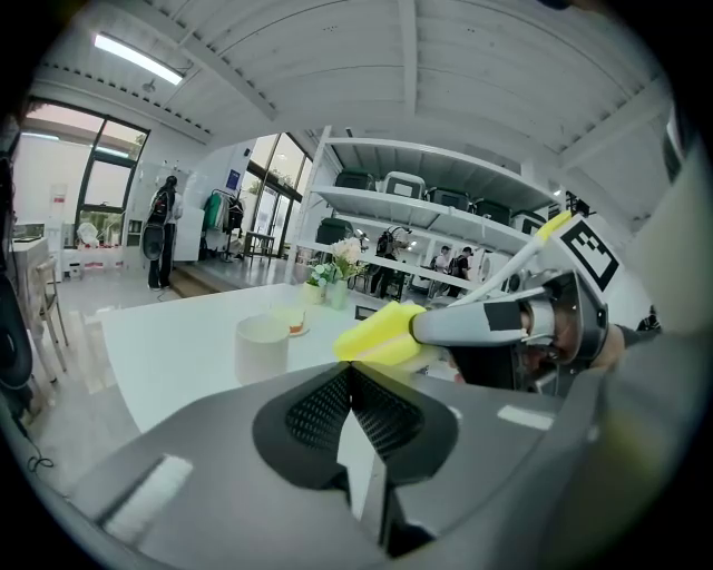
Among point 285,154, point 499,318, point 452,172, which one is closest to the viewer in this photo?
point 499,318

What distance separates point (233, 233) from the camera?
11.032 feet

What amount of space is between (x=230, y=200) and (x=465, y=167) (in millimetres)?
4041

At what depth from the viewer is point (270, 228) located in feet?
16.422

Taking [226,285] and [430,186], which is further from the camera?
[226,285]

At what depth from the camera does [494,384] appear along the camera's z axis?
0.320 feet

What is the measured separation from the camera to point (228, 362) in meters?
0.247

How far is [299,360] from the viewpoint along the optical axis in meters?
0.320

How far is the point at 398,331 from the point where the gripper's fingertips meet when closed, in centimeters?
3.9

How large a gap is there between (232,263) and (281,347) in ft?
12.682

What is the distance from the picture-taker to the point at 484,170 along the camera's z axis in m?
0.889

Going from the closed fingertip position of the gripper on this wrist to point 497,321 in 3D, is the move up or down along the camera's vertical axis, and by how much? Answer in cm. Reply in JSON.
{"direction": "up", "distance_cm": 2.9}

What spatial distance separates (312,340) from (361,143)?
1.329 metres

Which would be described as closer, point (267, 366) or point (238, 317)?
point (267, 366)

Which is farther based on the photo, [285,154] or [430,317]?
[285,154]

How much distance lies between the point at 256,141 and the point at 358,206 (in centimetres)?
455.9

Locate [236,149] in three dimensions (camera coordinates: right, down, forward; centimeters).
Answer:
(-264.0, -304.1, 275.1)

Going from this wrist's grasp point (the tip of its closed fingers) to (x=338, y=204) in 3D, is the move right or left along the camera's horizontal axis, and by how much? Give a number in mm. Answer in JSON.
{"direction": "left", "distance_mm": 138}

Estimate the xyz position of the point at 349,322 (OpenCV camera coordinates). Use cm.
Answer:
(-1.3, 14.2, 59.1)

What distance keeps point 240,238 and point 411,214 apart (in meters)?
4.037

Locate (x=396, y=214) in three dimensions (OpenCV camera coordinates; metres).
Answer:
(0.356, -0.568, 1.303)

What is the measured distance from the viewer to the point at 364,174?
1.128 m

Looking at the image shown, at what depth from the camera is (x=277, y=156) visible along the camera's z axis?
4.269m

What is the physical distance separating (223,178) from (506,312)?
4557mm

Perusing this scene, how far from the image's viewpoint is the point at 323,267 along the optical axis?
639 mm

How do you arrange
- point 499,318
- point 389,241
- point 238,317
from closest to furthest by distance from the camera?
1. point 499,318
2. point 238,317
3. point 389,241

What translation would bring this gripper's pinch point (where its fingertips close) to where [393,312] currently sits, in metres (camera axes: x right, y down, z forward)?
(0.025, -0.029, 0.023)
